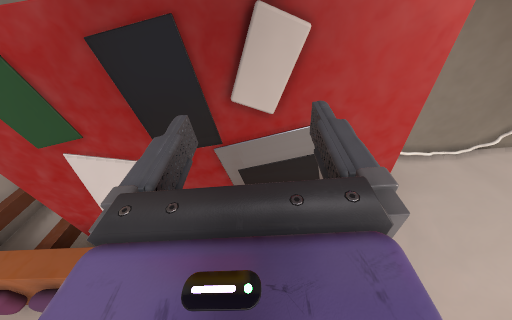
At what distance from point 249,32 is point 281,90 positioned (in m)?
0.093

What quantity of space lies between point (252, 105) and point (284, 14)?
5.16 inches

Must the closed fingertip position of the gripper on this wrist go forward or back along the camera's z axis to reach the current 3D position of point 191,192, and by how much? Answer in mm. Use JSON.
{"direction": "back", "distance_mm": 81}

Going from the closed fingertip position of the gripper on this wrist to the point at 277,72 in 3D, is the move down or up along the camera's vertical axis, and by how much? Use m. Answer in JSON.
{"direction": "up", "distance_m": 0.105}

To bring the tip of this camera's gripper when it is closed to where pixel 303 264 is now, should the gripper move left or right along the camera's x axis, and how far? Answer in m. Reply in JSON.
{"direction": "right", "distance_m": 0.016}

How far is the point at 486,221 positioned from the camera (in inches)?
28.30

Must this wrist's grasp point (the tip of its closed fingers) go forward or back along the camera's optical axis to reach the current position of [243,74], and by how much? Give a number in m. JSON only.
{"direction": "forward", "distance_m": 0.138}

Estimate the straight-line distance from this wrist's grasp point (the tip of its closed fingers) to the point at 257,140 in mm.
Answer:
228

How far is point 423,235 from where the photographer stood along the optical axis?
70.7cm

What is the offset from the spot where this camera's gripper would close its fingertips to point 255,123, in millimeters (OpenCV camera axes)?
(3, -41, 209)

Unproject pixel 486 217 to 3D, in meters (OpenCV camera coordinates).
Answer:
(0.902, 0.225, 0.730)

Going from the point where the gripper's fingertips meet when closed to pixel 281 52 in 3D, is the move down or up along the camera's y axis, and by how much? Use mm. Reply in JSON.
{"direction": "up", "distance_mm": 126}

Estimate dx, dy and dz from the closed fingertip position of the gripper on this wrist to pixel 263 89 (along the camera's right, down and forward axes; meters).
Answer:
(0.017, -0.086, 0.153)

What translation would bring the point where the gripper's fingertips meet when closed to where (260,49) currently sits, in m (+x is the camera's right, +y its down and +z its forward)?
(0.011, -0.129, 0.116)

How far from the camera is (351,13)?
0.250m

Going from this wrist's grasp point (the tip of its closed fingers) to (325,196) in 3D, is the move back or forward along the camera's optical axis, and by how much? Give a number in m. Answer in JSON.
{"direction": "back", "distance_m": 0.089}

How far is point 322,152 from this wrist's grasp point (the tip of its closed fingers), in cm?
6.2

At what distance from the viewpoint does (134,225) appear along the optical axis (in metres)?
0.062

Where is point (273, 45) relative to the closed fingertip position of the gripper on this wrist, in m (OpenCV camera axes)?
(0.029, -0.132, 0.112)

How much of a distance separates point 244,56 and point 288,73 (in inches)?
2.78
